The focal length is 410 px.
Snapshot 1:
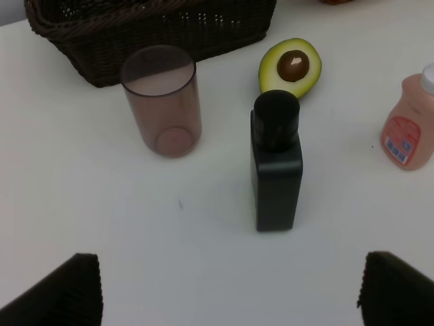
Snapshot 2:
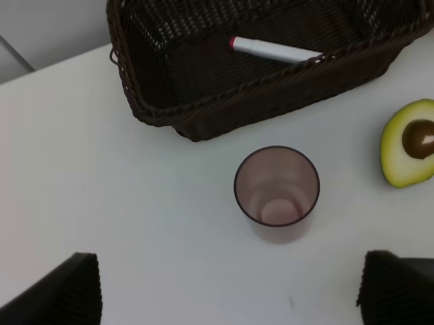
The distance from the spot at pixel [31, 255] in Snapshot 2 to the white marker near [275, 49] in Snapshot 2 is 349mm.
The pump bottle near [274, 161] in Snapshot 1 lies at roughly 288mm from the camera.
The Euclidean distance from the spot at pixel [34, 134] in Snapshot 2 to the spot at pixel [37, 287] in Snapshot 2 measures 438mm.
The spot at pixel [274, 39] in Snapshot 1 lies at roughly 539mm from the camera.
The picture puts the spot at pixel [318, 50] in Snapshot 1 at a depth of 525mm.
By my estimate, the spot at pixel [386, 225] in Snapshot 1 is 380mm from the camera.
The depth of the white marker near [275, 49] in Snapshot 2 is 477mm.
